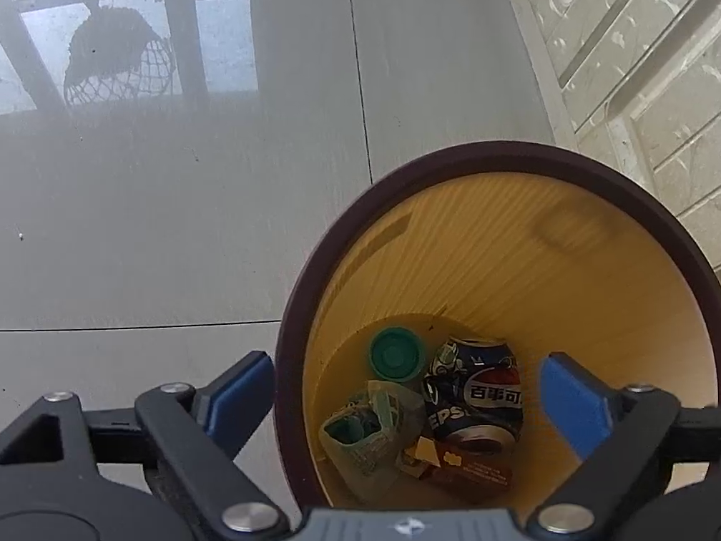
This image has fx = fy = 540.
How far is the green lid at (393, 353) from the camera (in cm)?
48.3
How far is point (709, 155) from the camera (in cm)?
34.9
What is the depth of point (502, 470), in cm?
41.9
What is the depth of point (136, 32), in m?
0.554
